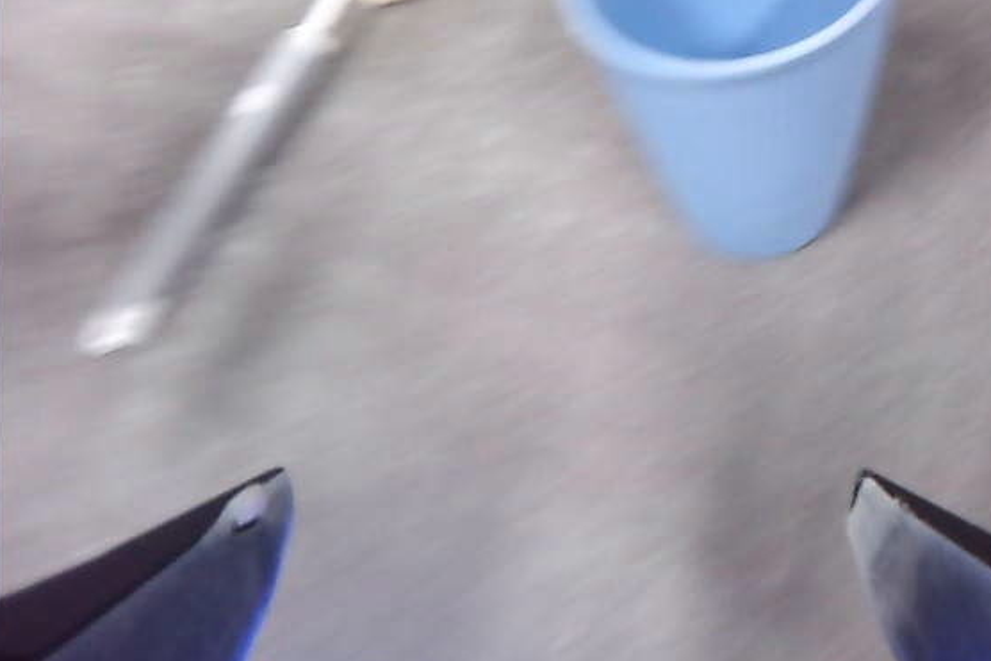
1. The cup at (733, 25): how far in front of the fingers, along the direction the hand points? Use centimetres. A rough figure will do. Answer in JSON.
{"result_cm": 16}
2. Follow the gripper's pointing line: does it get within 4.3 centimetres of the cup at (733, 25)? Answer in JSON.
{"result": false}
